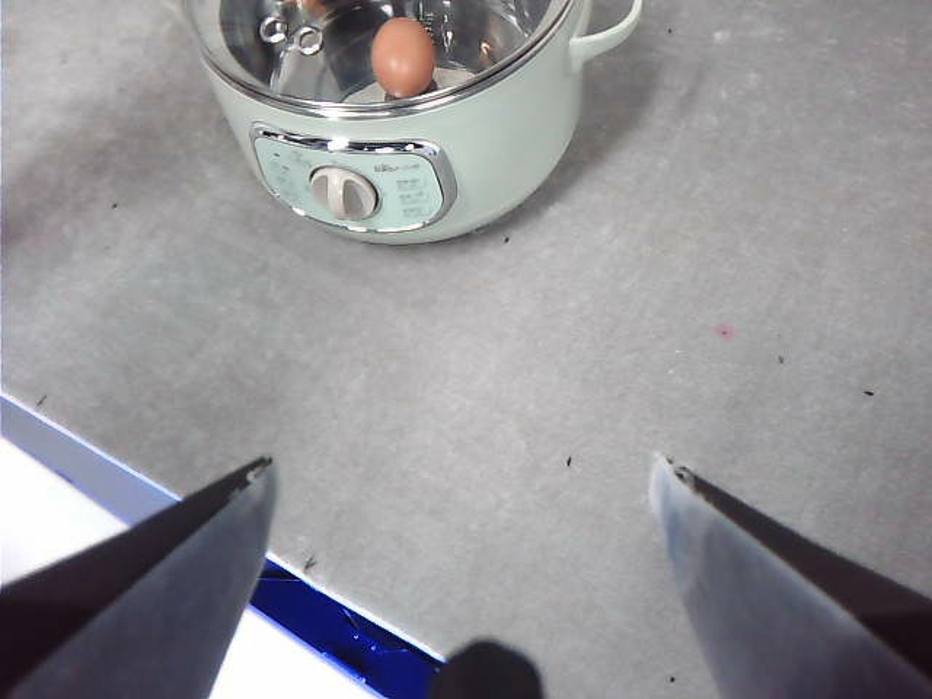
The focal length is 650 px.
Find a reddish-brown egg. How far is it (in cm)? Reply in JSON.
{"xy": [404, 56], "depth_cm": 42.5}
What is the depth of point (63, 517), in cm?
39.9
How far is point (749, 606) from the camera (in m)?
0.099
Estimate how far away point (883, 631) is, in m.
0.073
